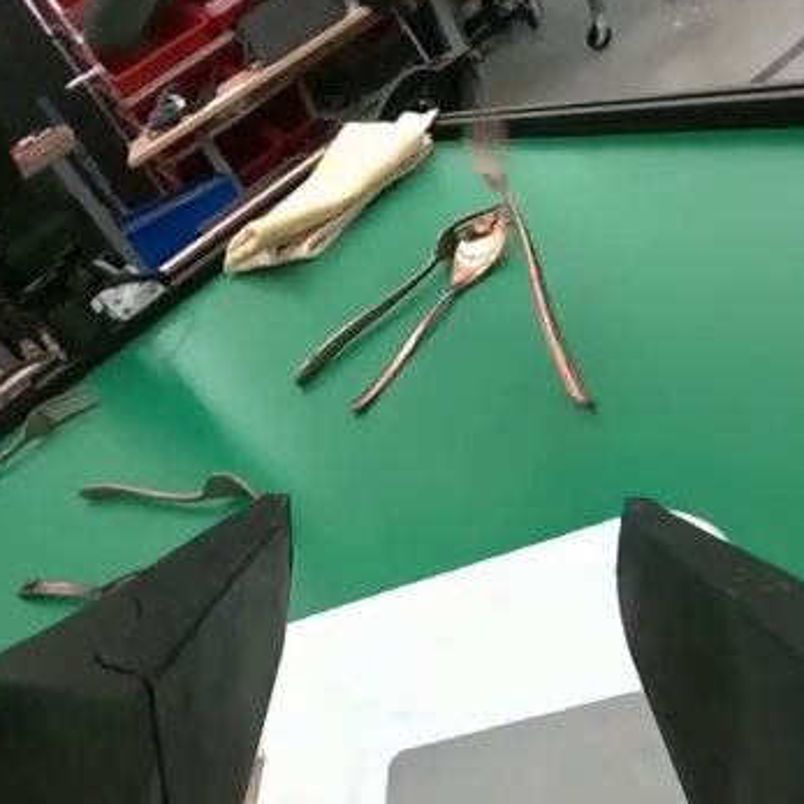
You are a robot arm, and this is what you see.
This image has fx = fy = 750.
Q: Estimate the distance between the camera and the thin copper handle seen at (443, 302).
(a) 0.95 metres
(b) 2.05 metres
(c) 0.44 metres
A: c
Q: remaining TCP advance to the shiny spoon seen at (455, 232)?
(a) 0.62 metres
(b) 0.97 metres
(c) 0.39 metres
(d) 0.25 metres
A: c
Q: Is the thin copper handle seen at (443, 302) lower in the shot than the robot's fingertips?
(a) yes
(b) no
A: b
